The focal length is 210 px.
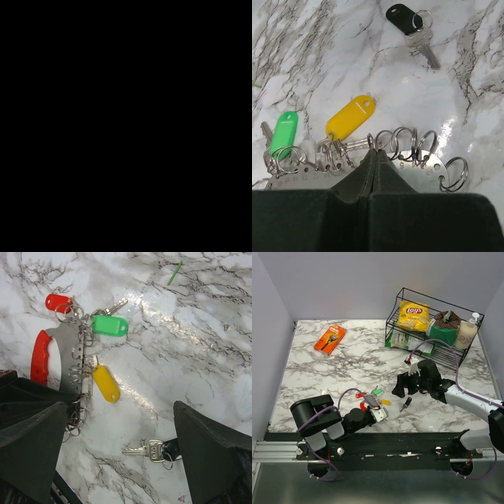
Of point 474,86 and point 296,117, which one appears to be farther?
point 296,117

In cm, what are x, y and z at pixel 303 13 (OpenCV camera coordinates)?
(-9.5, -14.4, 26.6)

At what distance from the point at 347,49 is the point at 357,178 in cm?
16.1

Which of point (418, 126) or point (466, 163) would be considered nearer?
point (466, 163)

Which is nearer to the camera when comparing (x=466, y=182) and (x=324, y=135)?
(x=466, y=182)

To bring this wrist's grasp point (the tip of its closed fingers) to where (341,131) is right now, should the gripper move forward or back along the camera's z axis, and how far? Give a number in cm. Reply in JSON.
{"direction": "forward", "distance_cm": 2.2}

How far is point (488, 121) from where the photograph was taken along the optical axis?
0.140m

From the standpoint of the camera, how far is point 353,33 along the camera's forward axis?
22.0 centimetres

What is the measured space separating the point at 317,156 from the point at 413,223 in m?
0.158

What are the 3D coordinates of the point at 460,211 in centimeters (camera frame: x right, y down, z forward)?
(1.3, 1.3, 3.1)

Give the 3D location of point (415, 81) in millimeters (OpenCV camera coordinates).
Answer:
(32, -38, 172)

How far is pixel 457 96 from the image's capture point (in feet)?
0.505

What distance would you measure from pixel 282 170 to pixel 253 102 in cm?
10.3

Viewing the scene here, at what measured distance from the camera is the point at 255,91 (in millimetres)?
240

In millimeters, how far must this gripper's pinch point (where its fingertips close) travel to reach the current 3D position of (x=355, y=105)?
50

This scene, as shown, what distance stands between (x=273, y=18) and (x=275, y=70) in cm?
9.6

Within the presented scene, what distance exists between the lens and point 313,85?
211 millimetres

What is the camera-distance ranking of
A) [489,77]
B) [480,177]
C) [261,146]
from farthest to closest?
[261,146] → [489,77] → [480,177]

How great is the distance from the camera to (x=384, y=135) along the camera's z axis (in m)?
0.164

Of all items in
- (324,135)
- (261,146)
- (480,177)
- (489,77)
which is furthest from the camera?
(261,146)

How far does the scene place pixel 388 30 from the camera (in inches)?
8.05

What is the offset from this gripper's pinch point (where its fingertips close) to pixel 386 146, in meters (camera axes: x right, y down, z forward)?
(0.006, -0.005, 0.010)

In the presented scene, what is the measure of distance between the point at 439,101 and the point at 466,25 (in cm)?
7.6

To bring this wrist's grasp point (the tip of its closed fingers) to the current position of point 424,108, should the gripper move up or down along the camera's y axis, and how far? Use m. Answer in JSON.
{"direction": "up", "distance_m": 0.034}

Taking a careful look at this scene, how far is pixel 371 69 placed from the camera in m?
0.193

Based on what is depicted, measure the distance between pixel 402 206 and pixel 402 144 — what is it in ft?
0.407

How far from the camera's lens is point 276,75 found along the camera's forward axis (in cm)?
23.8
